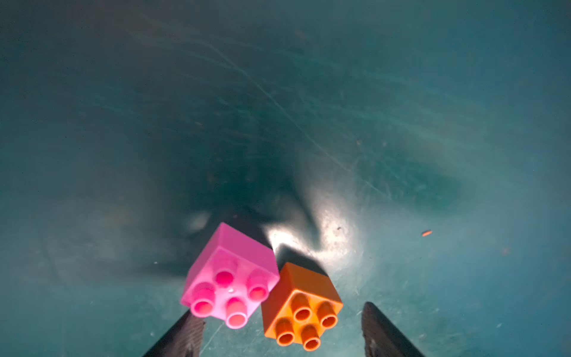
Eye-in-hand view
Measured from the fingertips, the orange lego brick at (x=302, y=306) is 1.0cm away.
Measured from the fingertips, the pink brick at (x=233, y=278) is 3.4cm away.
